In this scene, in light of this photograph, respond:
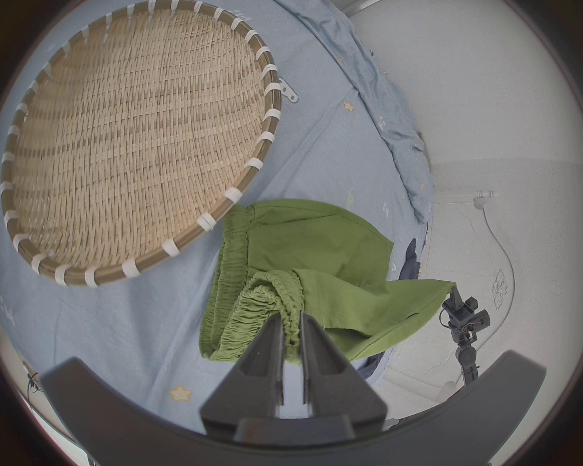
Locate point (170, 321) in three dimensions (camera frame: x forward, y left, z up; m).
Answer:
(0.132, 0.133, -0.096)

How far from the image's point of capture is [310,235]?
22.6 centimetres

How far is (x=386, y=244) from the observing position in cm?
43.1

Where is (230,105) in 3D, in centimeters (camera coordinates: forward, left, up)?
(13.9, 6.8, 14.3)

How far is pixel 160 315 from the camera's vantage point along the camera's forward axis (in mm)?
126

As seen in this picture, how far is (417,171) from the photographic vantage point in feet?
1.761

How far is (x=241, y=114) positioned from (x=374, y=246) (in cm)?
38.6

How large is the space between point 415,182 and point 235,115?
2.409ft

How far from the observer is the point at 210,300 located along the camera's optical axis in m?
0.154

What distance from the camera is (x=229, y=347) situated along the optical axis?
0.397 ft

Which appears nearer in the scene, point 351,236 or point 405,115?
point 351,236

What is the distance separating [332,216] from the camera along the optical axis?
10.12 inches

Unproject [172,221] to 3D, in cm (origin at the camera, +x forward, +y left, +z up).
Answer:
(11.6, 10.3, 1.0)

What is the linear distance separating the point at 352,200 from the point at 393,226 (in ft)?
0.917

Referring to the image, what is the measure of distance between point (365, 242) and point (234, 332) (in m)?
0.312

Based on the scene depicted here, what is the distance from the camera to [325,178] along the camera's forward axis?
26.3 centimetres

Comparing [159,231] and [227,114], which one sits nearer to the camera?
[159,231]

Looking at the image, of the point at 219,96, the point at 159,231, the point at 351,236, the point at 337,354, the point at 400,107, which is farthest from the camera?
the point at 400,107

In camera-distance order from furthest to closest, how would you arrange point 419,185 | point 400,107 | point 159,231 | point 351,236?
point 419,185 → point 400,107 → point 351,236 → point 159,231

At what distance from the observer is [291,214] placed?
0.639 ft

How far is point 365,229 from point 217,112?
33.9 cm

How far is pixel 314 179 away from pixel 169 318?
0.274 metres

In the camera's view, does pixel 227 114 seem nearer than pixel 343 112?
Yes
